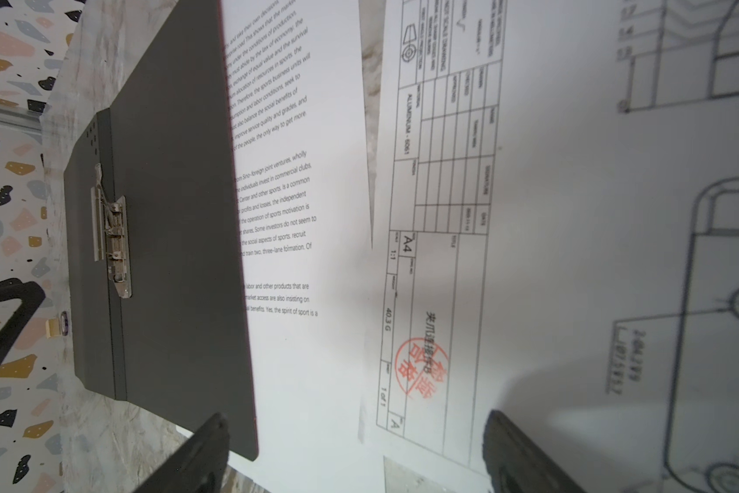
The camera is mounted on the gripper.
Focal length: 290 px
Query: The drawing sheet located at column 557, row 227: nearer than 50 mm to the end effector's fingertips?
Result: no
